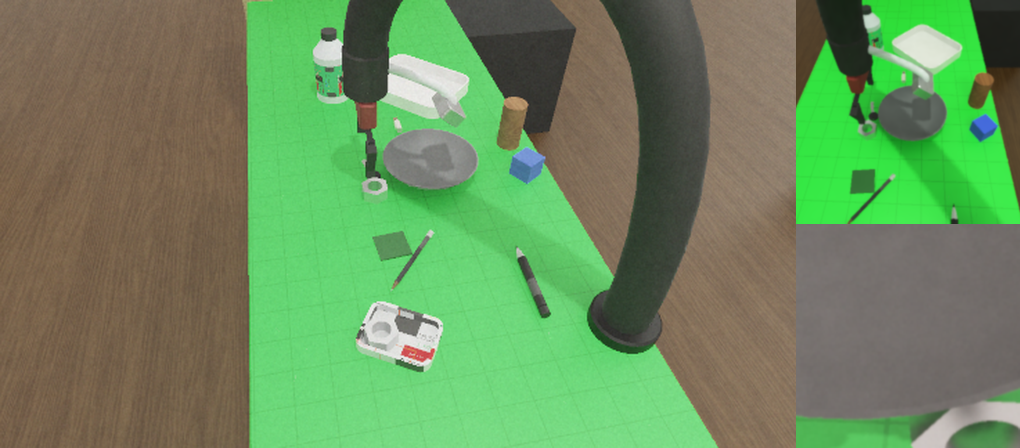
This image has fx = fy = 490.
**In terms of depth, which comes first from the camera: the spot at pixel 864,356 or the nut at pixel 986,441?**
The spot at pixel 864,356, I think.

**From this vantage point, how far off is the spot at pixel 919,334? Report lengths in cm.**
Maybe 12.4 centimetres.

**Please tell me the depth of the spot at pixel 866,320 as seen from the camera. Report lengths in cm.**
Maybe 12.5 centimetres.

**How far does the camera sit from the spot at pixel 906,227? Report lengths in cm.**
Close to 12.1 centimetres.

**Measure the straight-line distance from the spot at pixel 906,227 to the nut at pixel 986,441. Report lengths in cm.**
Around 8.0 centimetres.

